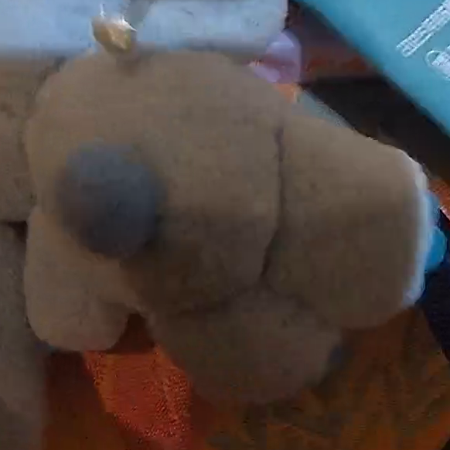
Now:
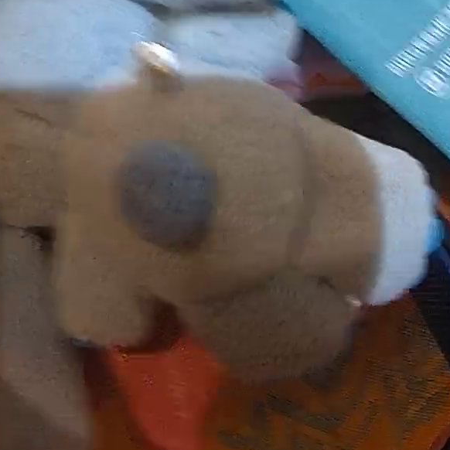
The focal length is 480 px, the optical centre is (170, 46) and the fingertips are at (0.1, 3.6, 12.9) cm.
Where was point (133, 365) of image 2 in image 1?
[121, 368]
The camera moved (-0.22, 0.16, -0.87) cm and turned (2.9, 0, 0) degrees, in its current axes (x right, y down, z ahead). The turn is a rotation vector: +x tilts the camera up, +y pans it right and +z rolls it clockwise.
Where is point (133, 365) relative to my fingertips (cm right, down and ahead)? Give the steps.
Match in image 1: (121, 368)
Lens distortion: noticeable, but triangulation still works here
With the camera's turn undone = (121, 368) rotated by (-2.9, 0, 0) degrees = (119, 404)
Shift in y = 404 - 365 = 39 px
Pixels from centre = 404 - 46 = 358 px
Depth = (focal length · move down - pixels from centre · move ahead) / shift = (480 · 0.16 - 358 · (-0.87)) / 39 = (76.8 - (-311.46)) / 39 = 388.26 / 39 = 10.0 cm
Right of the camera ≈ -0.9 cm
Down from the camera ≈ 7.9 cm
Offset = (right, down, depth) - fingertips = (-0.9, 7.9, 10.0) - (0.1, 3.6, 12.9) = (-1.0, 4.3, -2.9) cm
Between the fingers? no
